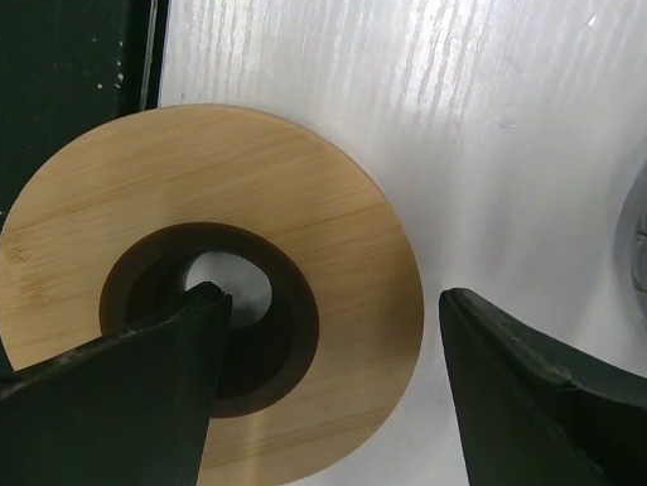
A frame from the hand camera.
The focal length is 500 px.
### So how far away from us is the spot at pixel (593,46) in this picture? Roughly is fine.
approximately 14 cm

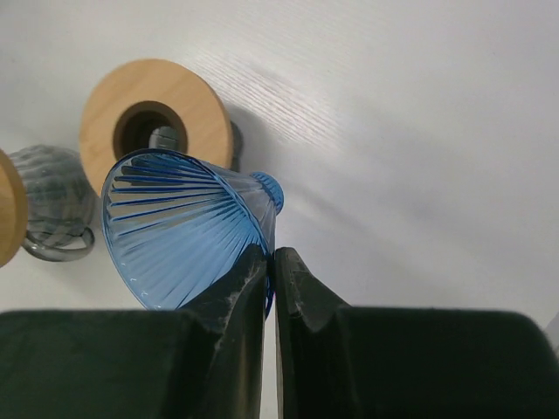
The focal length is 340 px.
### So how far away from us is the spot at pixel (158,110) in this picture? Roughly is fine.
approximately 24 cm

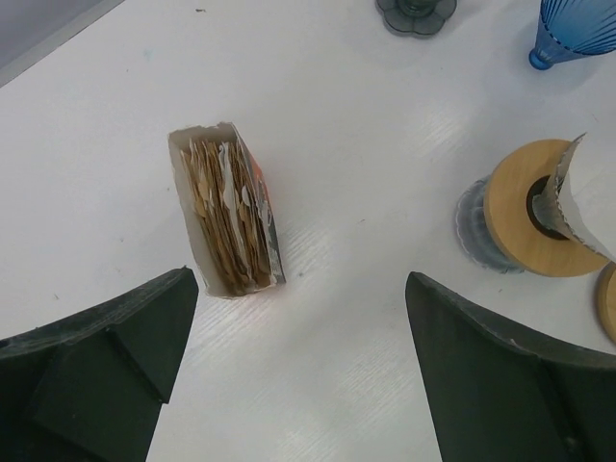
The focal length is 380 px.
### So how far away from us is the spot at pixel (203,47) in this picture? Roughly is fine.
approximately 45 cm

